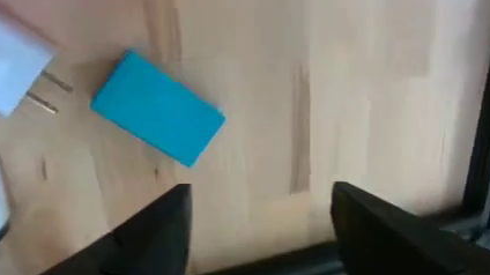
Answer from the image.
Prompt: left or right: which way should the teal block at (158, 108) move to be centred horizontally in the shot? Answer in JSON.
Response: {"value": "right"}

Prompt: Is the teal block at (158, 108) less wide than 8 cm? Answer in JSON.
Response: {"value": true}

